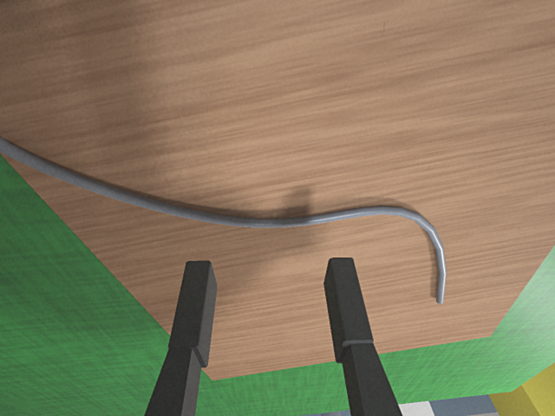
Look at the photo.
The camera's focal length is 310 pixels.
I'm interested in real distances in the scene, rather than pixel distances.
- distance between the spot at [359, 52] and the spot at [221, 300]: 7 inches
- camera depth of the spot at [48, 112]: 5 inches
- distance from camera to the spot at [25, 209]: 6 inches
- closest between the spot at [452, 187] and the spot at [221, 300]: the spot at [452, 187]
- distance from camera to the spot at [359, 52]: 5 inches
